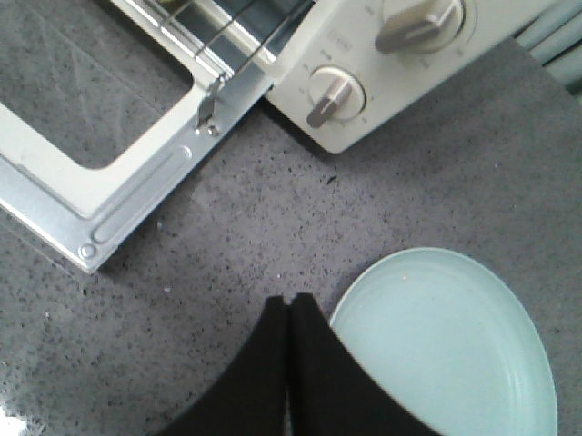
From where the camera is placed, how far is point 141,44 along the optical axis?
30.5cm

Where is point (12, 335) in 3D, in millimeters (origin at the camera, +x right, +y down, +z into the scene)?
(-144, 65, 229)

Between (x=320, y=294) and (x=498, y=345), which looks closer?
(x=320, y=294)

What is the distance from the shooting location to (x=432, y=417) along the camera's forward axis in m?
0.317

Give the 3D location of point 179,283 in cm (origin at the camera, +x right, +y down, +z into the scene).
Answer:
(-7.0, 4.6, 27.2)

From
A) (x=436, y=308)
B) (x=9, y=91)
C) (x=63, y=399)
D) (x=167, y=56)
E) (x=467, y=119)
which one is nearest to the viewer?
(x=63, y=399)

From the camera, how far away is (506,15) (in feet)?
0.605

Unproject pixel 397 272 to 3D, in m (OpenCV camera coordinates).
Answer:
(0.077, 0.047, 0.331)

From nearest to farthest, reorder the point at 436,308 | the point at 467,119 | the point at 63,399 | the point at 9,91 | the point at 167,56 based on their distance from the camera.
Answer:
the point at 63,399, the point at 9,91, the point at 167,56, the point at 436,308, the point at 467,119

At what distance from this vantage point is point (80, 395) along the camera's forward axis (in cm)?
23.4

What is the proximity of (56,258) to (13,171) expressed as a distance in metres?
0.054

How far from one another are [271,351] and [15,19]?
289 mm

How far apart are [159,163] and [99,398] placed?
0.424 feet

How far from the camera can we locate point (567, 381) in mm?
387

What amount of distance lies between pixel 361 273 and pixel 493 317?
0.389 feet

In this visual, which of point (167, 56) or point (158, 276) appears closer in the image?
point (158, 276)

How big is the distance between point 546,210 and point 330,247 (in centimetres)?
25.3

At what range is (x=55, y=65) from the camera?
276 millimetres

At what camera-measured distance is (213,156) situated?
1.004 ft

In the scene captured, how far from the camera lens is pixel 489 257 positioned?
390 mm

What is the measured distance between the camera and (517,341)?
35.3 cm

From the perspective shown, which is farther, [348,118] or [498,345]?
[498,345]
